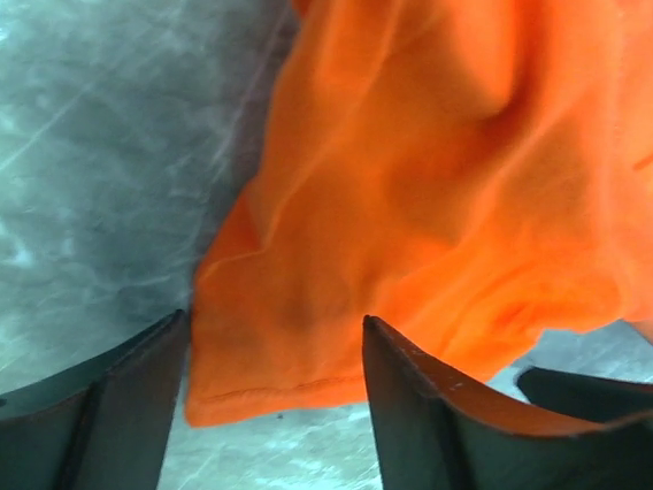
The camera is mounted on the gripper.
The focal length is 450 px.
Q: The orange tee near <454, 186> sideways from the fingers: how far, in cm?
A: Right 5.3 cm.
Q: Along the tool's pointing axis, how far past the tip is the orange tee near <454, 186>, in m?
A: 0.020 m.
